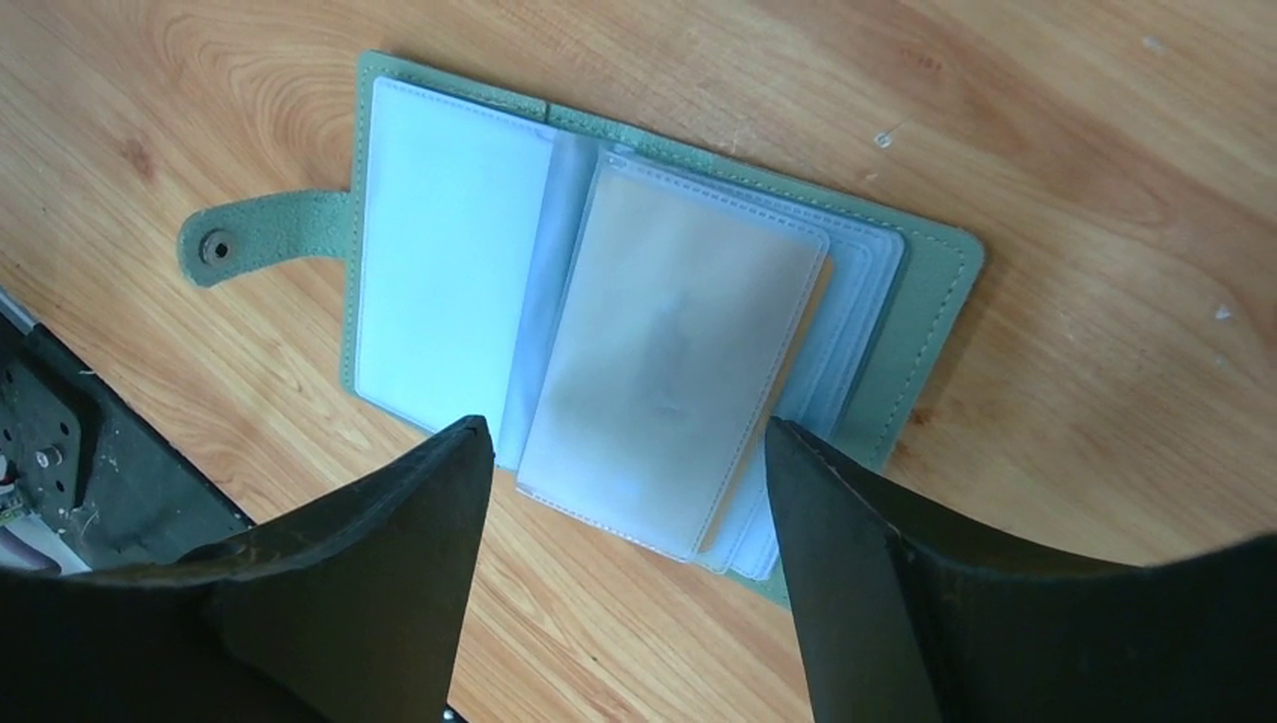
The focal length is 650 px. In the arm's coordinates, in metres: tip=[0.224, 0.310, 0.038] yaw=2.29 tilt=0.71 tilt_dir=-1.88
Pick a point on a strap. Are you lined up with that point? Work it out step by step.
Strap: at (226, 249)
Spot straight below the gripper: (629, 416)
Offset right in the picture ≈ -0.105 m
Offset up in the picture ≈ 0.040 m
Picture right, in the arm's axes = (cos(yaw), sin(yaw)) = (cos(2.29), sin(2.29)) = (-0.659, 0.752)
Picture up, in the arm's axes = (-sin(yaw), cos(yaw)) = (-0.752, -0.659)
Move = offset right × picture right + offset up × picture up = -0.105 × (-0.659, 0.752) + 0.040 × (-0.752, -0.659) = (0.039, -0.105) m
New position = tip + move = (0.224, 0.310) + (0.039, -0.105) = (0.263, 0.205) m
Distance to move = √(0.039² + (-0.105)²) = 0.112 m
Lined up (within 0.02 m)? 0.112 ≥ 0.02, so no
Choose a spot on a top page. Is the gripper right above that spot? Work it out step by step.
Top page: at (678, 362)
Spot straight below the gripper: (629, 416)
Offset right in the picture ≈ 0.012 m
Offset up in the picture ≈ 0.016 m
Picture right, in the arm's axes = (cos(yaw), sin(yaw)) = (cos(2.29), sin(2.29)) = (-0.659, 0.752)
Picture up, in the arm's axes = (-sin(yaw), cos(yaw)) = (-0.752, -0.659)
Move = offset right × picture right + offset up × picture up = 0.012 × (-0.659, 0.752) + 0.016 × (-0.752, -0.659) = (-0.020, -0.002) m
New position = tip + move = (0.224, 0.310) + (-0.020, -0.002) = (0.204, 0.308) m
Distance to move = √((-0.020)² + (-0.002)²) = 0.02010 m
Lined up (within 0.02 m)? 0.02010 ≥ 0.02, so no
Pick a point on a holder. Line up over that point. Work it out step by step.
Holder: at (934, 286)
Spot straight below the gripper: (629, 416)
Offset right in the picture ≈ 0.065 m
Offset up in the picture ≈ 0.036 m
Picture right, in the arm's axes = (cos(yaw), sin(yaw)) = (cos(2.29), sin(2.29)) = (-0.659, 0.752)
Picture up, in the arm's axes = (-sin(yaw), cos(yaw)) = (-0.752, -0.659)
Move = offset right × picture right + offset up × picture up = 0.065 × (-0.659, 0.752) + 0.036 × (-0.752, -0.659) = (-0.070, 0.025) m
New position = tip + move = (0.224, 0.310) + (-0.070, 0.025) = (0.154, 0.335) m
Distance to move = √((-0.070)² + 0.025²) = 0.074 m
Lined up before moving (within 0.02 m)? 0.074 ≥ 0.02, so no
